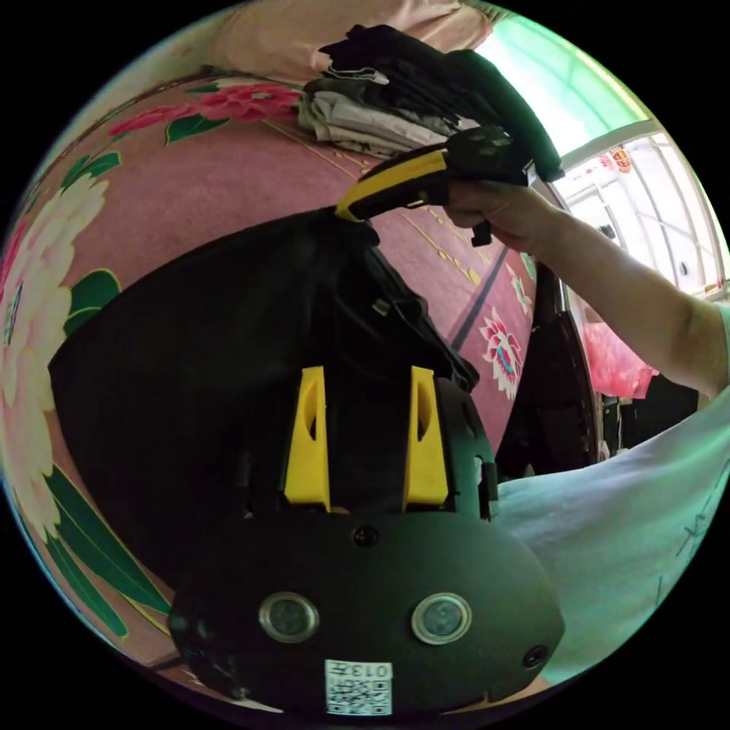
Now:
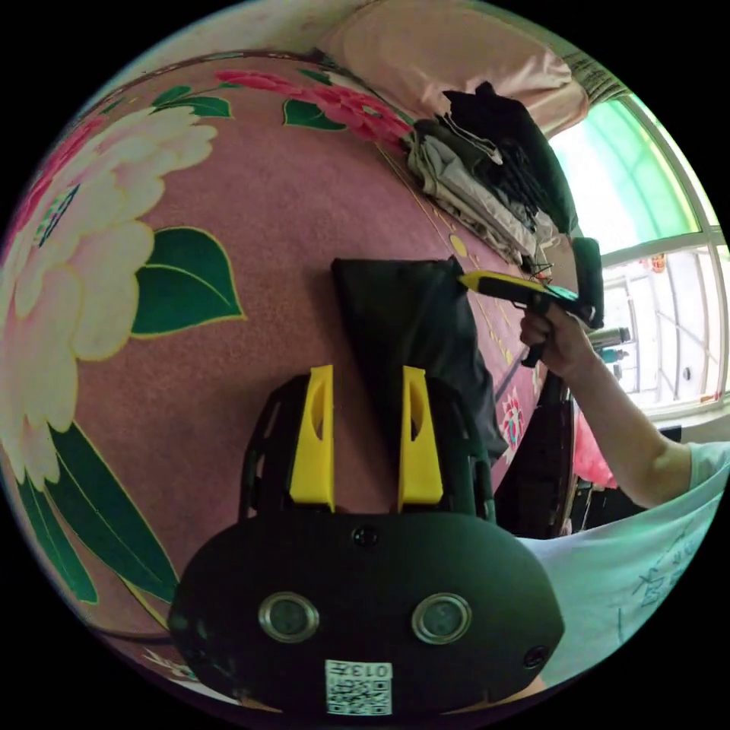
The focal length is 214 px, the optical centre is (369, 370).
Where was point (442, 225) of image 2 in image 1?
[348, 163]
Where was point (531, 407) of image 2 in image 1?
[526, 330]
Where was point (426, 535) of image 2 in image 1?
on the gripper
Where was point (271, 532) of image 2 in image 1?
on the gripper
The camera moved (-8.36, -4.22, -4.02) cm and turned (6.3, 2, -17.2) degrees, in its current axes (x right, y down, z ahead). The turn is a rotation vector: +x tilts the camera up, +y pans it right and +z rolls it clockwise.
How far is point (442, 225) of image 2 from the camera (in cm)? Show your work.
Same point in image 1: (348, 163)
Lens distortion: too large to triangulate
Estimated depth ≈ 34.3 cm
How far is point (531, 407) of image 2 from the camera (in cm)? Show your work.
Same point in image 1: (526, 330)
Lens distortion: too large to triangulate
Estimated depth ≈ 49.2 cm
